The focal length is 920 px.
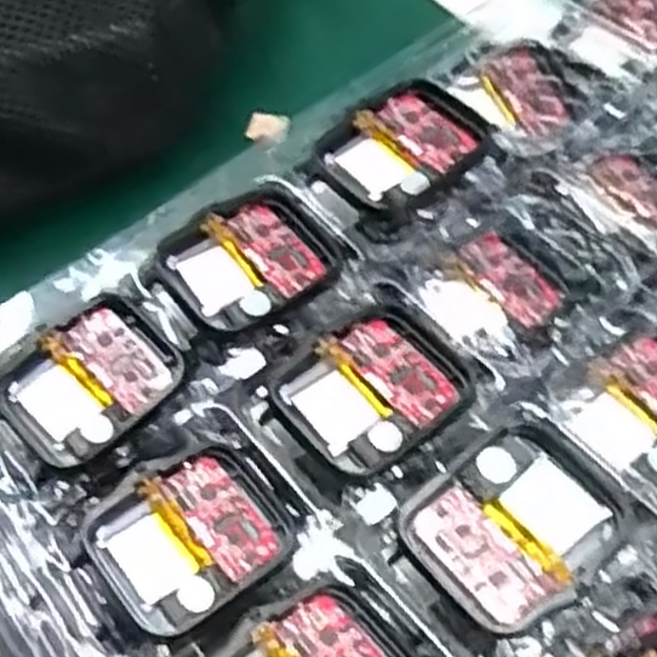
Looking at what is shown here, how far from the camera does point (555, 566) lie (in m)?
0.199

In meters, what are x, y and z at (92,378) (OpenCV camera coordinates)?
(-0.061, 0.013, 0.231)

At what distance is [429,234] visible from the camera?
0.259 m

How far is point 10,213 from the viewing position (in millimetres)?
363

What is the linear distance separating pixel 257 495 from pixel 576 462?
2.88 inches

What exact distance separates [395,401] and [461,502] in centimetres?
3.0

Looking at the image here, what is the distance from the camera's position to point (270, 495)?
8.54 inches

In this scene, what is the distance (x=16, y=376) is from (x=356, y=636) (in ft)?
0.355

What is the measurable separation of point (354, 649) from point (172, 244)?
0.116 metres

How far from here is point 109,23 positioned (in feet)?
1.162

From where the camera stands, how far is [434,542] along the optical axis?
20.3 centimetres

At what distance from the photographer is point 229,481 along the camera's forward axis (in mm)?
217

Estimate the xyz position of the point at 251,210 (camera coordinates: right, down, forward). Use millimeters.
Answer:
(-22, -32, 256)

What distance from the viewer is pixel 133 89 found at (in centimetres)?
37.5

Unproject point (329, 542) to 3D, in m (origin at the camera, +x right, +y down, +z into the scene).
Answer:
(0.000, 0.050, 0.208)

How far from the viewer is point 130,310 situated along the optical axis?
23.4 centimetres
